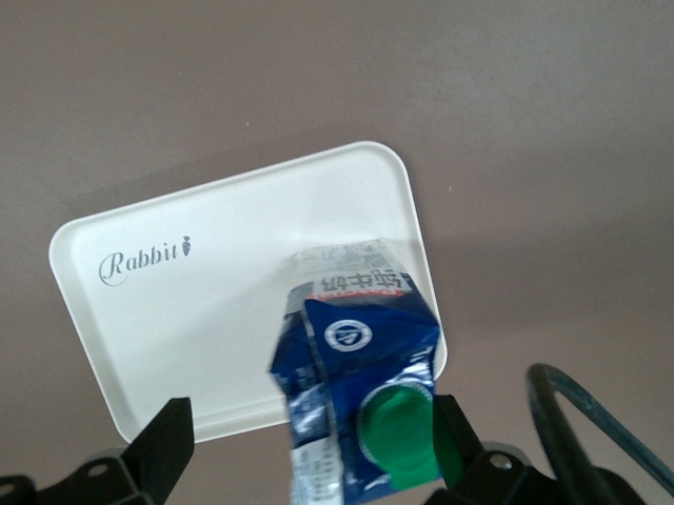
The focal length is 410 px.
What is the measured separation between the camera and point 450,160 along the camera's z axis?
1.095 feet

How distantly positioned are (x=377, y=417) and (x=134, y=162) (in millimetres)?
292

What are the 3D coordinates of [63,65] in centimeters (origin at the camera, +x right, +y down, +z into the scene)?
(-22.0, -15.0, 32.2)

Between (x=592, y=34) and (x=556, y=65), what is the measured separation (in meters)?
0.035

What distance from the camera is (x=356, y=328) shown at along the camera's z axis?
0.544 ft

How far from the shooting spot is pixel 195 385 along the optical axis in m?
0.367

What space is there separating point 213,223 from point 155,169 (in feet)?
0.212

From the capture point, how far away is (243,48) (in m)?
0.318

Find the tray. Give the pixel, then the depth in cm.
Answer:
(221, 305), 35.2 cm

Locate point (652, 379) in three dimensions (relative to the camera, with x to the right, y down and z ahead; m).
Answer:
(0.286, 0.115, 0.370)

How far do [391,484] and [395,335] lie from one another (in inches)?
2.32

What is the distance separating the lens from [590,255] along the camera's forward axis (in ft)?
1.142

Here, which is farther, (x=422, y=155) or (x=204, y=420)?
(x=204, y=420)

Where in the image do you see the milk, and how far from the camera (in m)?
[352,388], 0.157 m

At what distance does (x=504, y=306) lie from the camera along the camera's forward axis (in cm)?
35.7

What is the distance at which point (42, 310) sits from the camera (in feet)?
1.176

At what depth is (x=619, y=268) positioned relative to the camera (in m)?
0.350

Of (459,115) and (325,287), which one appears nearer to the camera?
(325,287)

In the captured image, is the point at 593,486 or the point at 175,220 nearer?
the point at 593,486
